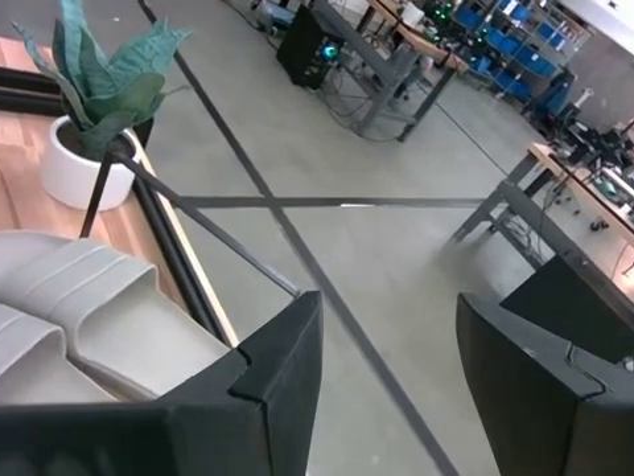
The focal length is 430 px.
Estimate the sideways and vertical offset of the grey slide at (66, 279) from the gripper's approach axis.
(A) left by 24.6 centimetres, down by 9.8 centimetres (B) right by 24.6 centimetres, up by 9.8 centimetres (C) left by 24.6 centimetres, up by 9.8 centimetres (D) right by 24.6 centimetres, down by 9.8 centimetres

(A) left by 24.6 centimetres, down by 9.8 centimetres

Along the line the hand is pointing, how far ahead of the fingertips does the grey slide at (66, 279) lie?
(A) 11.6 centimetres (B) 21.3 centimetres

(B) 21.3 centimetres

